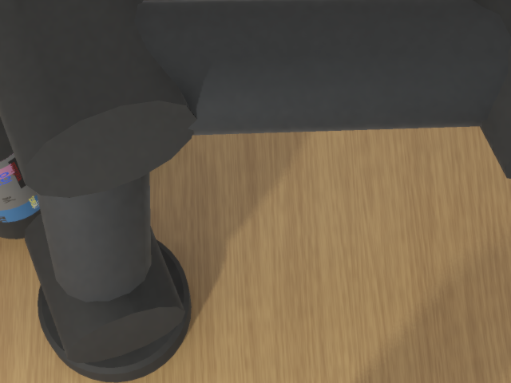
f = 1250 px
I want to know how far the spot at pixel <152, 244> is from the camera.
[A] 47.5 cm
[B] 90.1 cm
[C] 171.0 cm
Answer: [B] 90.1 cm
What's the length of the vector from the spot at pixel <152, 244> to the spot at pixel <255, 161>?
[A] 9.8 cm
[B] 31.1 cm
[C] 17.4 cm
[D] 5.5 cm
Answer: [C] 17.4 cm
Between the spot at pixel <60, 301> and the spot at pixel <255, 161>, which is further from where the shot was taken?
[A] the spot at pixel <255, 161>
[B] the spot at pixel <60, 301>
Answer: [A] the spot at pixel <255, 161>
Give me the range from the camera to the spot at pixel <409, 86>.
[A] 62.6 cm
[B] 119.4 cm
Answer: [A] 62.6 cm
